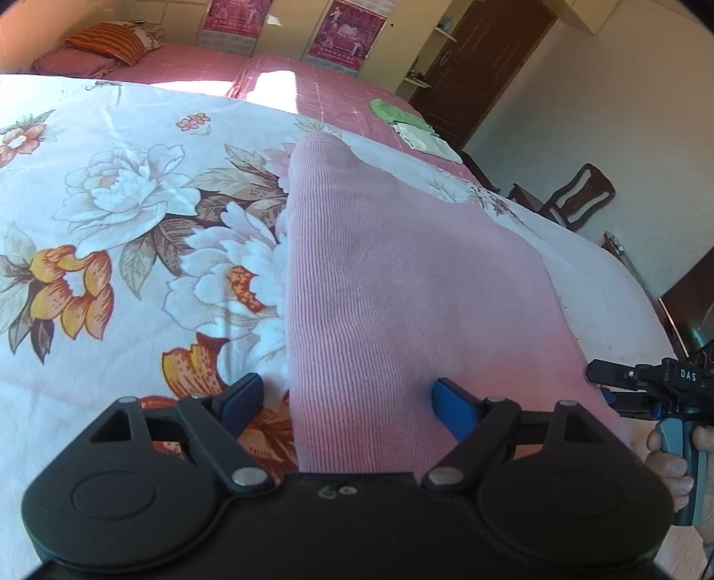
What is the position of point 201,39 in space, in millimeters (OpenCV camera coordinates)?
(-921, -1643, 1419)

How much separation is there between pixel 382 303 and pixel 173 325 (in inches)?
4.02

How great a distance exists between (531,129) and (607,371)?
2.966 meters

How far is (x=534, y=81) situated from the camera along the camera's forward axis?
2.178 metres

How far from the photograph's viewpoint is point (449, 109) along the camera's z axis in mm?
2607

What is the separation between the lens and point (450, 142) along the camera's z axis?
9.557 feet

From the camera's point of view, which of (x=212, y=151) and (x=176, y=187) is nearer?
(x=176, y=187)

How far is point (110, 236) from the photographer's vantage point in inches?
5.85

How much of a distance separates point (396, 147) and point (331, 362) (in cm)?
104.4

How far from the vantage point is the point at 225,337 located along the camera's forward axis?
0.501ft

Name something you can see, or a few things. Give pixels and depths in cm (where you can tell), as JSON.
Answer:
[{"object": "pink ribbed knit garment", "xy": [383, 285], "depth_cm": 16.7}, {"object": "orange striped pillow", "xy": [111, 43]}, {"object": "dark wooden chair", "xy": [575, 196], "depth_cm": 194.4}, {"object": "pink bed", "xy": [321, 89], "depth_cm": 114.4}, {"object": "floral bedsheet", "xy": [111, 188], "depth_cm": 15.9}]

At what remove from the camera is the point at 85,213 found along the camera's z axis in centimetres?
14.4

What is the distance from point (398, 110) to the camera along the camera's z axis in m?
1.321

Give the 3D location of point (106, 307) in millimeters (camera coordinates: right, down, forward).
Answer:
(-119, 2, 131)

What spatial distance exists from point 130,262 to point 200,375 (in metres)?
0.075

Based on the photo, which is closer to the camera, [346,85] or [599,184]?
[346,85]

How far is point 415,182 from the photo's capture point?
12.24 inches

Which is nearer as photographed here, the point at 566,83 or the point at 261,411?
the point at 261,411
